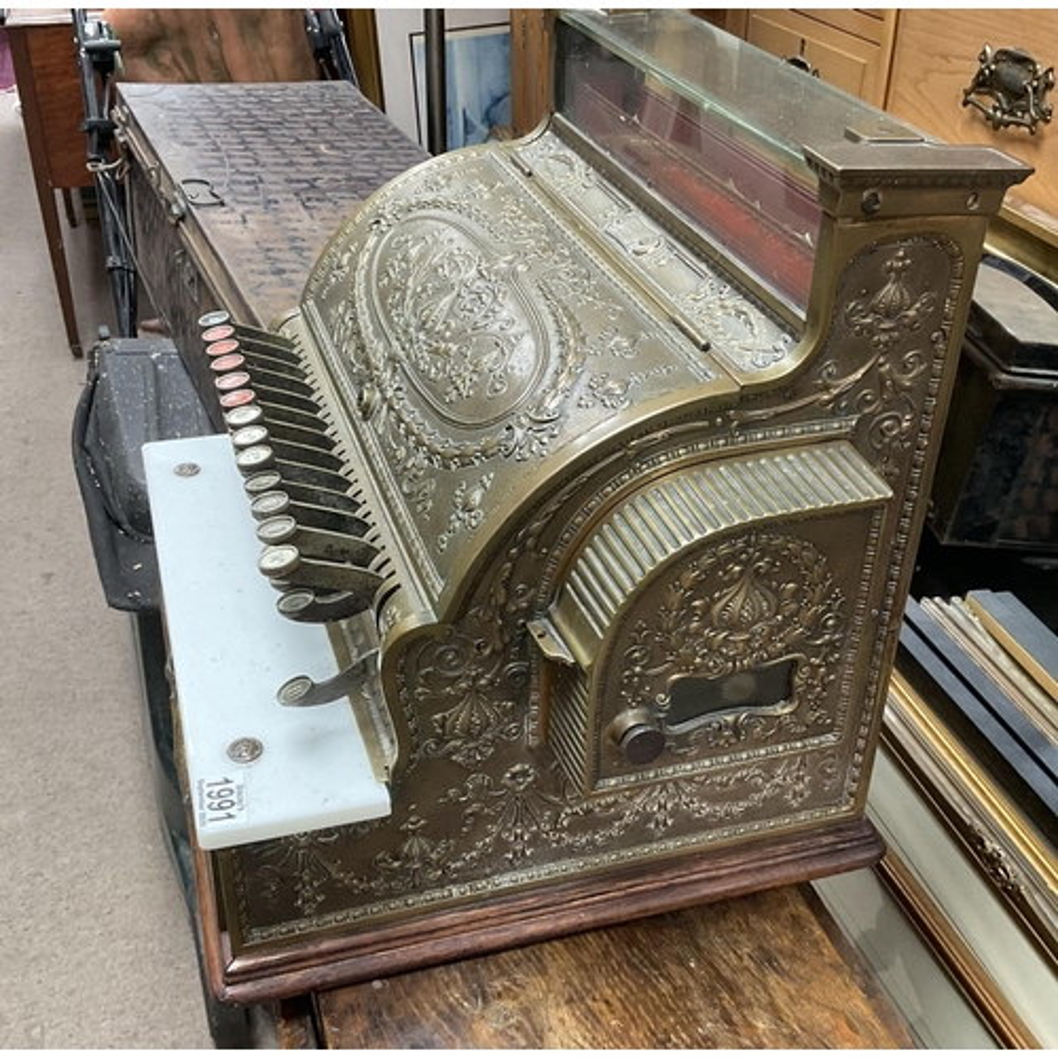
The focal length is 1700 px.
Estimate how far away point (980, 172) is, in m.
0.80
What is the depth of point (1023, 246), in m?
1.26
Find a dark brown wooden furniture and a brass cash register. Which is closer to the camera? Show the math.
Dark brown wooden furniture: pixel (633, 989), depth: about 95.2 cm
Brass cash register: pixel (604, 502), depth: about 84.5 cm
Depths: 84.5 < 95.2
Closer to the camera: brass cash register
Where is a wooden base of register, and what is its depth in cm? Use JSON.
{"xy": [585, 955], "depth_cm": 96.6}
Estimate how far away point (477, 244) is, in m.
1.01
